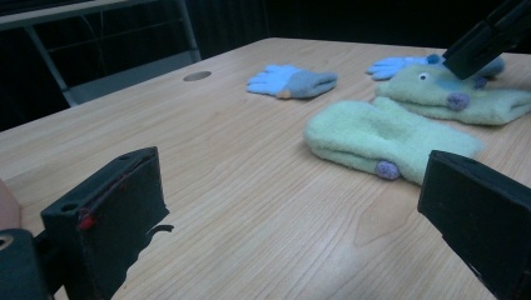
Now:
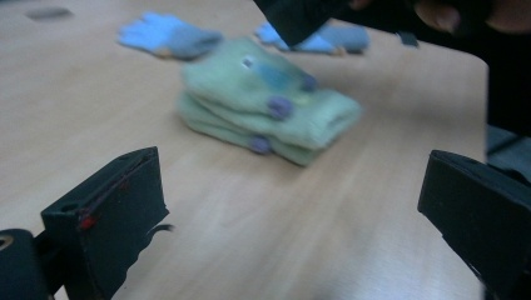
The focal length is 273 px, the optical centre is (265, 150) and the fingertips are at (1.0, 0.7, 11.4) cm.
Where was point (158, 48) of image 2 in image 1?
[281, 92]
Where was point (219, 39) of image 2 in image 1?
[335, 79]
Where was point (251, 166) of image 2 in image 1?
[379, 192]
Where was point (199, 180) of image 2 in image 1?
[328, 202]
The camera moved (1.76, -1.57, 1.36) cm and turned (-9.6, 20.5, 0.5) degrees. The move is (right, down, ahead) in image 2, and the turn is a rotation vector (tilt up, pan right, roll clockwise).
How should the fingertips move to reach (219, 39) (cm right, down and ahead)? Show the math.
Same point in image 1: (335, 79)
Lens distortion: small
Corrected for the turn = (335, 79) rotated by (9.6, -20.5, -0.5) degrees = (236, 29)
Disparity in x = 236 − 219 = 17 px
Pixels from centre = 236 − 265 = -29 px
Depth = (focal length × move right − pixels from centre × move ahead) ÷ disparity = (273 × 1.76 − (-29) × 1.36) ÷ 17 = (480.48 − (-39.44)) ÷ 17 = 519.92 ÷ 17 = 30.6 cm
Right of the camera = (x − centre x) × depth ÷ focal length = (219 − 265) × 30.6 ÷ 273 = -5.2 cm
Down from the camera = (y − centre y) × depth ÷ focal length = (39 − 150) × 30.6 ÷ 273 = -12.4 cm
Offset = (right, down, depth) − fingertips = (-5.2, -12.4, 30.6) − (1.0, 0.7, 11.4) = (-6.2, -13.1, 19.2) cm
Would the fingertips close on that exact spot? no
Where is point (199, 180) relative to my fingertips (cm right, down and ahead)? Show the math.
Same point in image 1: (328, 202)
Lens distortion: small
Corrected for the turn = (328, 202) rotated by (9.6, -20.5, -0.5) degrees = (229, 155)
Disparity in x = 229 − 199 = 30 px
Pixels from centre = 229 − 265 = -36 px
Depth = (focal length × move right − pixels from centre × move ahead) ÷ disparity = (273 × 1.76 − (-36) × 1.36) ÷ 30 = (480.48 − (-48.96)) ÷ 30 = 529.44 ÷ 30 = 17.6 cm
Right of the camera = (x − centre x) × depth ÷ focal length = (199 − 265) × 17.6 ÷ 273 = -4.3 cm
Down from the camera = (y − centre y) × depth ÷ focal length = (180 − 150) × 17.6 ÷ 273 = 1.9 cm
Offset = (right, down, depth) − fingertips = (-4.3, 1.9, 17.6) − (1.0, 0.7, 11.4) = (-5.3, 1.2, 6.2) cm
Would the fingertips close on that exact spot? no
